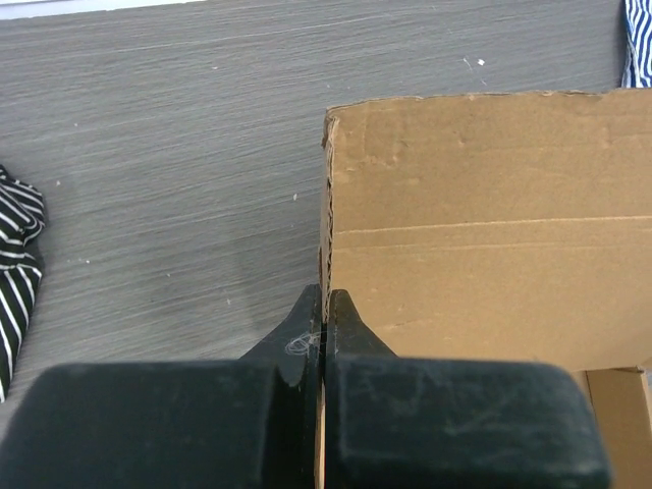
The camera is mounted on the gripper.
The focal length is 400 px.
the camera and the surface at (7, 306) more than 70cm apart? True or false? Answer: false
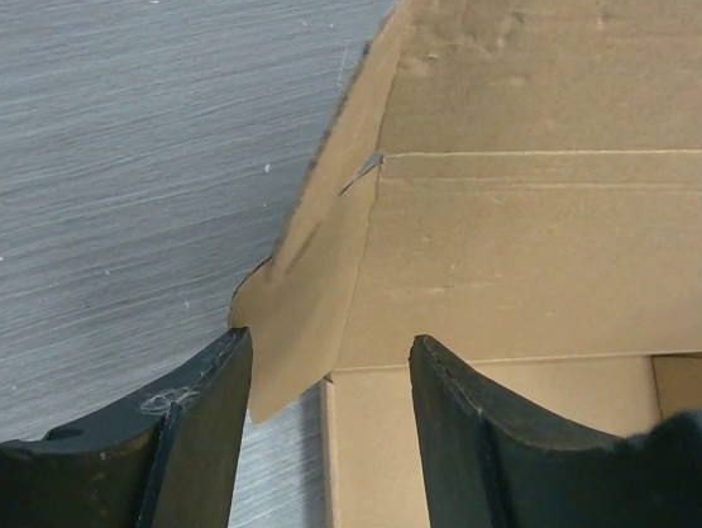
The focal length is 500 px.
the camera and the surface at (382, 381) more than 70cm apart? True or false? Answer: false
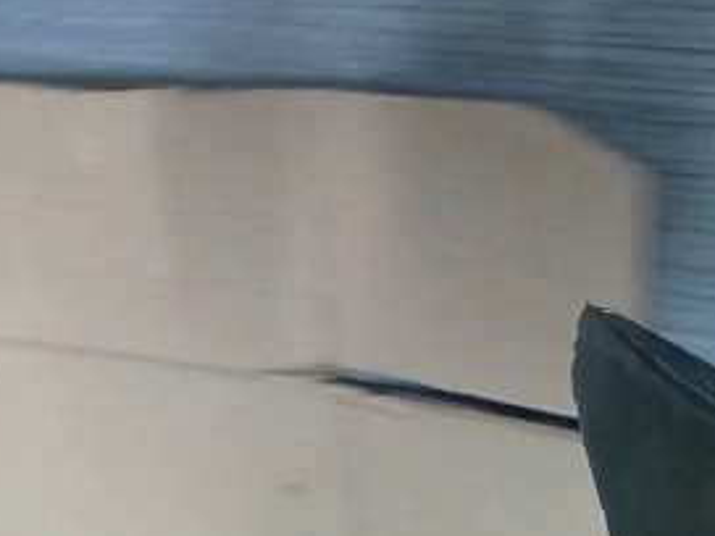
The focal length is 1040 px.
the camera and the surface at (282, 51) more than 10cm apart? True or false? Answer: true
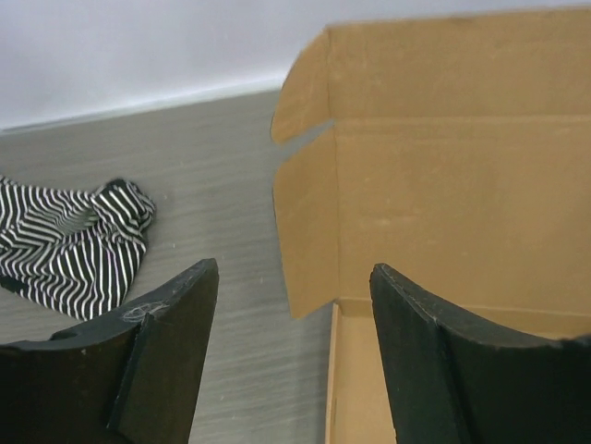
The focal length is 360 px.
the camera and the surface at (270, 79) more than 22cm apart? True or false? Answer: true
